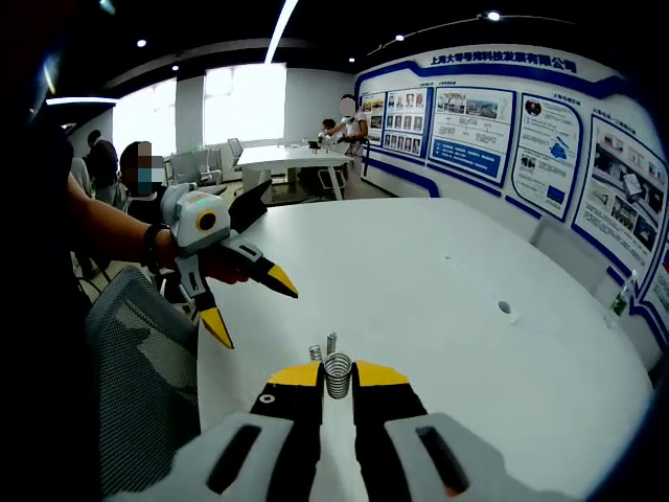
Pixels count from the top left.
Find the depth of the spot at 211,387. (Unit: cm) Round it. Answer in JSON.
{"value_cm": 22}
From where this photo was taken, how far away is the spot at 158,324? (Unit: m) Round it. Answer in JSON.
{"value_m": 0.24}
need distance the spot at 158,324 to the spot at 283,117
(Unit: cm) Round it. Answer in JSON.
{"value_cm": 477}
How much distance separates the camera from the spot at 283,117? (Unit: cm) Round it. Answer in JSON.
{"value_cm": 382}
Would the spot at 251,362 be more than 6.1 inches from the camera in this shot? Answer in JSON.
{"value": true}
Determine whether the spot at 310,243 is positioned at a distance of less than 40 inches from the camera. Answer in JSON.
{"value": true}
